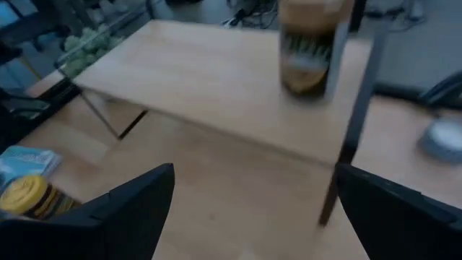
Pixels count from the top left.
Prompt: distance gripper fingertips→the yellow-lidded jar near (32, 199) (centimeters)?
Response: approx. 31.8 centimeters

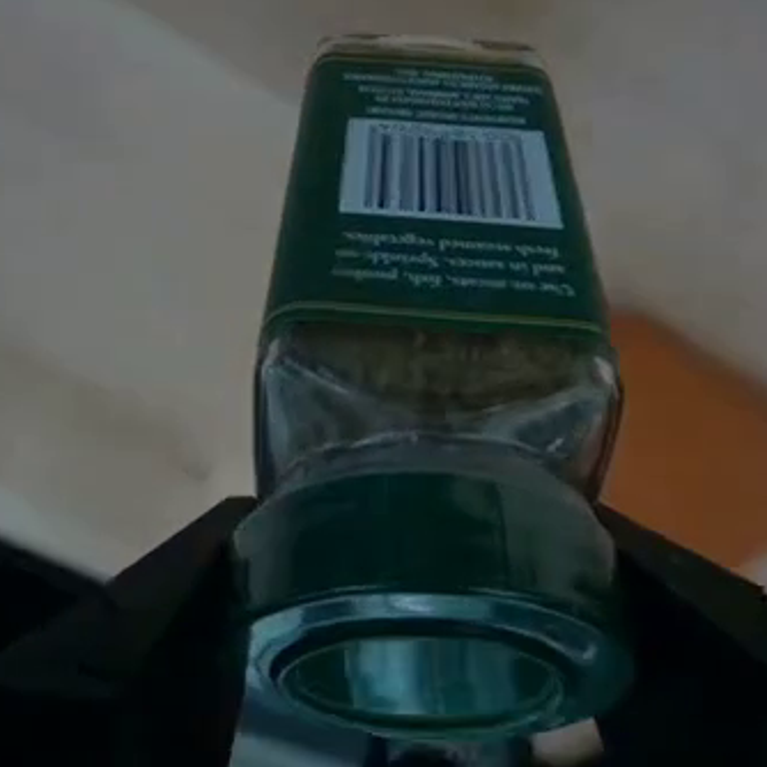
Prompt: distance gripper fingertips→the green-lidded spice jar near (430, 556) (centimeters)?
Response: approx. 4.3 centimeters

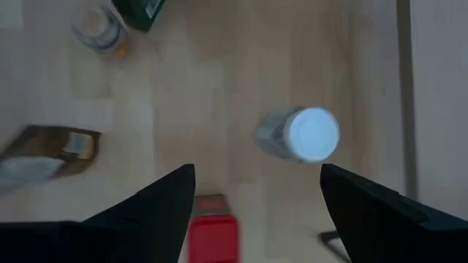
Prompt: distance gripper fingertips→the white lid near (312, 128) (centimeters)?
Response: approx. 10.8 centimeters

